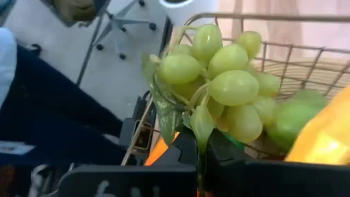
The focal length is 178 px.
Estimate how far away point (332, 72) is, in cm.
24.0
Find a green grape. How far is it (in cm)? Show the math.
Position in the image: (224, 87)
Edges: (234, 70), (234, 106)
Apparent size = 106 - 70 = 36 px
Real size ≈ 1.8 cm
Distance from the camera = focal length × real size / apparent size = 178 × 1.8 / 36 = 8.9 cm
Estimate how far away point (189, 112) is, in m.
0.104
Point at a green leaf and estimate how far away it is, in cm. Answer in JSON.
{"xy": [163, 112], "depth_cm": 10.9}
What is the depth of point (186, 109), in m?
0.106
